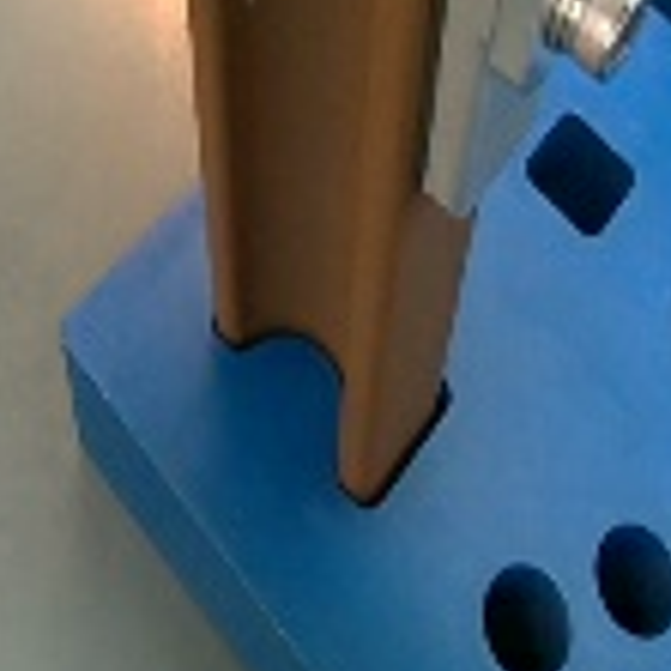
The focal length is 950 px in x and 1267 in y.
- Depth reading at the spot at pixel column 359, row 583 in inches? A rough figure will do.
- 8 in
- Depth reading at the spot at pixel column 510, row 408 in inches? A rough figure will do.
- 8 in
- Depth reading at the spot at pixel column 408, row 81 in inches? A rough figure will do.
- 5 in
- Depth reading at the spot at pixel column 57, row 281 in inches? A rough figure will do.
- 11 in
